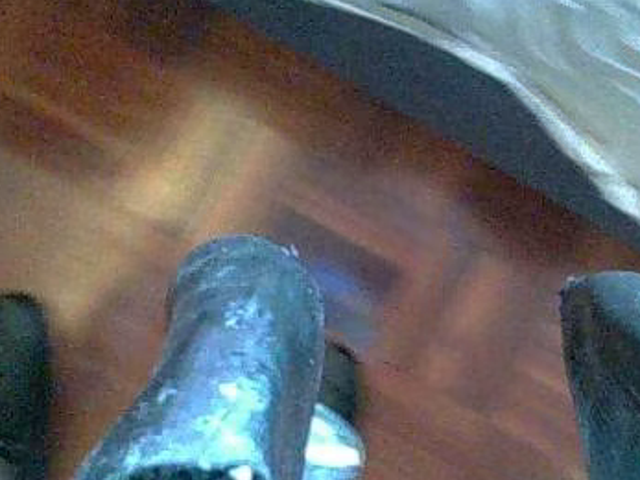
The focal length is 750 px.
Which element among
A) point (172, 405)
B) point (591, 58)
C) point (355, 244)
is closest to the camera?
point (172, 405)

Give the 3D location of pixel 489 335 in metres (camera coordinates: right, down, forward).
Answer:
(0.154, 0.087, 0.656)

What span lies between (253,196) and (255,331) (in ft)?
1.983

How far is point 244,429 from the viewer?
6.0 centimetres

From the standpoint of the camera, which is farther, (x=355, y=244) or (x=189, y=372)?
(x=355, y=244)

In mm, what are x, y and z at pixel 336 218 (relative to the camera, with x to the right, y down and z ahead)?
(16, -18, 667)

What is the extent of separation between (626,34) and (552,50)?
0.049 meters

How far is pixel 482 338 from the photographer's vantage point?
0.656 m

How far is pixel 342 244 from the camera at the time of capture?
2.184 feet

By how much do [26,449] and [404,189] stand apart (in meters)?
0.387

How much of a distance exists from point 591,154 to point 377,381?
1.092 ft

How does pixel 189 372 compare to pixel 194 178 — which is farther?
pixel 194 178

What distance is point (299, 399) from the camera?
2.88 inches

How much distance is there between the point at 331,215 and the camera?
667mm

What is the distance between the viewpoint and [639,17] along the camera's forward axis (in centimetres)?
26.2

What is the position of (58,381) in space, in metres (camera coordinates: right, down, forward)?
(-0.228, 0.125, 0.677)

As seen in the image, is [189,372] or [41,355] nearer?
[189,372]

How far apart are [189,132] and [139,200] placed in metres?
0.075

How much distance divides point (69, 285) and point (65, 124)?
14.3 centimetres

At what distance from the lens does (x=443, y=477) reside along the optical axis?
2.145 ft

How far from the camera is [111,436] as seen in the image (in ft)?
0.205

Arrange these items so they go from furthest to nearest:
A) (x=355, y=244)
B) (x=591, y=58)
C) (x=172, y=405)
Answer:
(x=355, y=244) → (x=591, y=58) → (x=172, y=405)

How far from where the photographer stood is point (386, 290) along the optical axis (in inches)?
26.07
